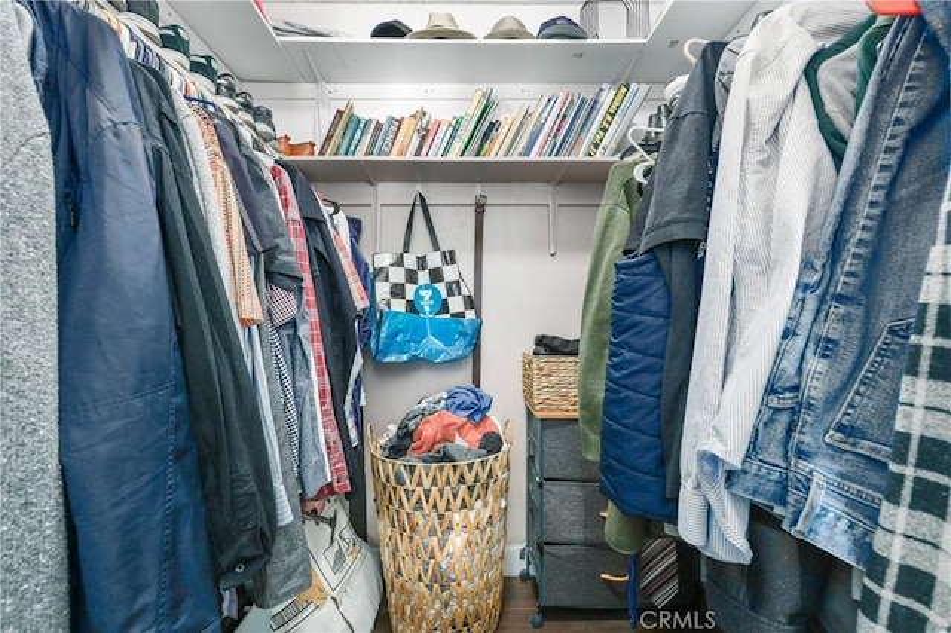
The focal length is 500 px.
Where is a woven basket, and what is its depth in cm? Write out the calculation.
Position in the image: (550, 382)
Opposite edges: (523, 352), (575, 412)
Size in pixels = √((575 - 523)² + (412 - 352)²) = 79 px
True size ≈ 28.2 cm
Depth = focal length · true size / size in pixels = 500 · 28.2 / 79 = 178.5 cm
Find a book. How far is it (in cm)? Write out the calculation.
Position in the image: (608, 119)
Opposite edges: (590, 155), (626, 83)
Size in pixels = √((626 - 590)² + (155 - 83)²) = 80 px
True size ≈ 28.8 cm
Depth = focal length · true size / size in pixels = 500 · 28.8 / 80 = 180.0 cm
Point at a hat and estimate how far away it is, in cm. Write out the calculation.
Position in the image: (442, 28)
Opposite edges: (406, 36), (474, 36)
Size in pixels = 474 - 406 = 68 px
True size ≈ 24.3 cm
Depth = focal length · true size / size in pixels = 500 · 24.3 / 68 = 178.7 cm
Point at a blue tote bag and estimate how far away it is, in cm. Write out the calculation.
Position in the image: (421, 302)
Opposite edges: (416, 193), (430, 361)
Size in pixels = √((430 - 416)² + (361 - 193)²) = 169 px
True size ≈ 67.6 cm
Depth = focal length · true size / size in pixels = 500 · 67.6 / 169 = 200.0 cm
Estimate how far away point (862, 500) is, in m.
0.69
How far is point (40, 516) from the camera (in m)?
0.72
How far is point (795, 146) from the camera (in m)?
0.80
